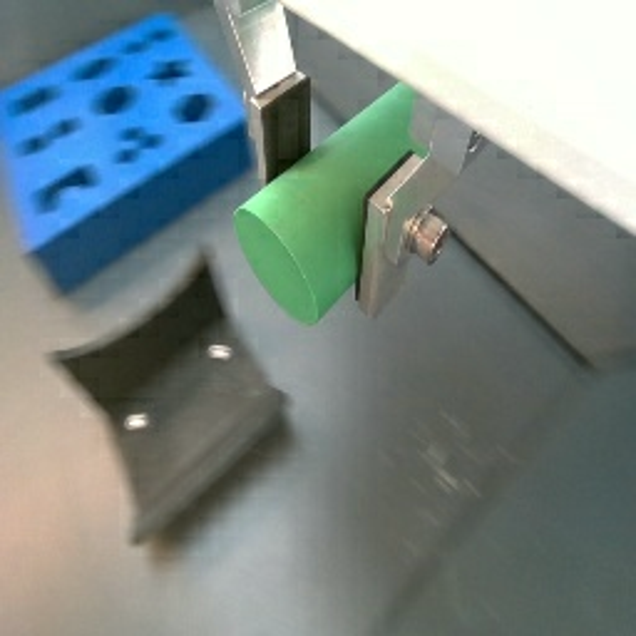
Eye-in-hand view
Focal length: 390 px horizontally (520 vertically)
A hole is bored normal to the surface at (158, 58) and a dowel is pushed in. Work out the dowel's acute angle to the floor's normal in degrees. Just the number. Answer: 2
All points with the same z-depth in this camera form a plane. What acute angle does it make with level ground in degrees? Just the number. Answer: 34
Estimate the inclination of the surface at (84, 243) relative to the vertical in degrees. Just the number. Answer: 1
